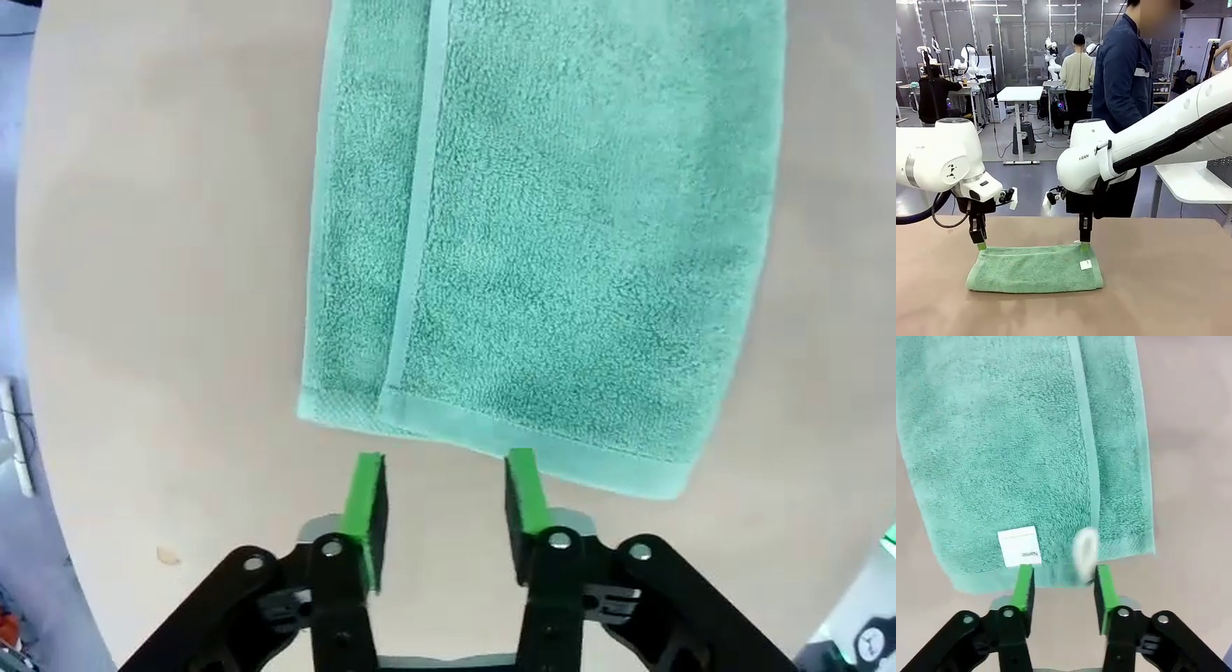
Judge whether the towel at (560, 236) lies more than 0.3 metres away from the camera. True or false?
false
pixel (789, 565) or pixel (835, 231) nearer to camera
Closer: pixel (835, 231)
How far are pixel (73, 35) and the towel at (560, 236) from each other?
Estimated: 0.27 metres.
